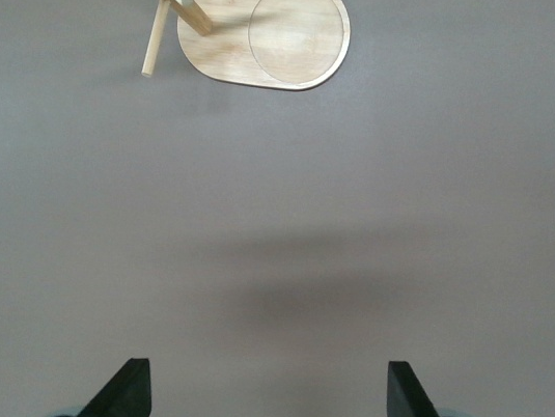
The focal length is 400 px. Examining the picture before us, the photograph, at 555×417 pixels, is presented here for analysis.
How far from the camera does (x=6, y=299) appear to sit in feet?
1.939

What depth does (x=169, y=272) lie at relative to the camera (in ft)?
1.849

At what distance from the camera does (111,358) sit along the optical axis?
591mm

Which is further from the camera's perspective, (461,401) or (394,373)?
(461,401)

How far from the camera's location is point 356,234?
1.753 ft

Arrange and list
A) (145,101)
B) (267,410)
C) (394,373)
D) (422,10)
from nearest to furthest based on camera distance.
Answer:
(394,373) → (422,10) → (145,101) → (267,410)

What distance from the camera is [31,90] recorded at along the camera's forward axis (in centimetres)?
54.1

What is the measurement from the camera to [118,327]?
1.911 feet

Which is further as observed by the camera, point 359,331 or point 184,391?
point 184,391

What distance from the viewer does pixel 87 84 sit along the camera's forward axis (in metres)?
0.534

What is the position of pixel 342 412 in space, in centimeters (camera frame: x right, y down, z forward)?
(9.5, 29.8, 57.4)

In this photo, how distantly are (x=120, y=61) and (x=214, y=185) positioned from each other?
0.644 feet

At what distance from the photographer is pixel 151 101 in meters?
0.530

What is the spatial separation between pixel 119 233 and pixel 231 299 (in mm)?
178

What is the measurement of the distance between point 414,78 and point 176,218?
1.179 feet

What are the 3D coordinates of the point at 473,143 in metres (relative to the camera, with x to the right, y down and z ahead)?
(0.252, -0.083, 0.505)

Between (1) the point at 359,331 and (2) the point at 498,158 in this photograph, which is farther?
(1) the point at 359,331

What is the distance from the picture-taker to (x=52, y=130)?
547mm

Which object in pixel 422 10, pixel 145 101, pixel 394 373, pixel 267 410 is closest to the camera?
pixel 394 373

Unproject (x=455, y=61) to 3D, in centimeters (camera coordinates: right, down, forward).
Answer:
(22.3, -18.3, 49.3)

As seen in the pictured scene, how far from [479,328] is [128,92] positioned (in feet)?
1.869

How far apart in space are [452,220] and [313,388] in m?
0.307

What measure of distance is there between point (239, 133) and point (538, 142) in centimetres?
38.6
